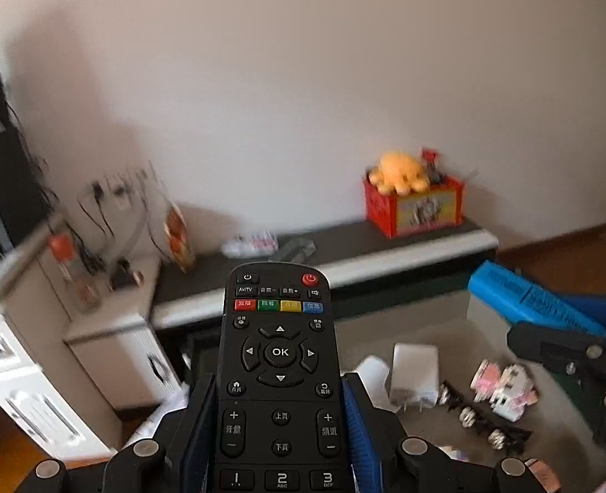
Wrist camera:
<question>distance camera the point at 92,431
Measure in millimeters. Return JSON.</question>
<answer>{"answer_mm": 791}</answer>
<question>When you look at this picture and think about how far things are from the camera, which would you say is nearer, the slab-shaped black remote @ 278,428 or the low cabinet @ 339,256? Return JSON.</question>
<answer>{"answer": "slab-shaped black remote"}</answer>
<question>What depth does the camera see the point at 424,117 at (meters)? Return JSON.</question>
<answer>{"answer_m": 1.194}</answer>
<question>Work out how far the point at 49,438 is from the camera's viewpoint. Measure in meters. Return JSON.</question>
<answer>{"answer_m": 0.756}</answer>
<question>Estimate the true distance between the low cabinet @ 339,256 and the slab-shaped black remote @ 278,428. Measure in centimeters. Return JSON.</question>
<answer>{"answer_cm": 97.9}</answer>
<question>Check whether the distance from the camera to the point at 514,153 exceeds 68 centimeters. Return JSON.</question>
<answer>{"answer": true}</answer>
